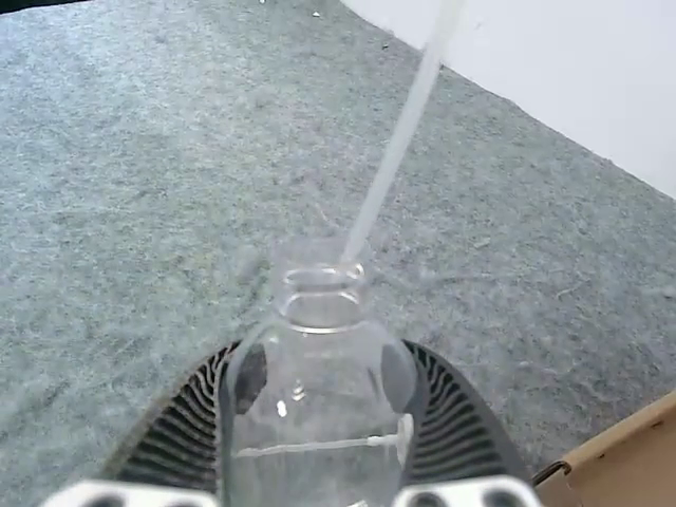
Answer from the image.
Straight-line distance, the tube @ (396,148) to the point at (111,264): 21.2 cm.
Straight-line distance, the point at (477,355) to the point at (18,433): 22.3 cm.
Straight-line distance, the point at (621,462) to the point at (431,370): 18.4 cm.
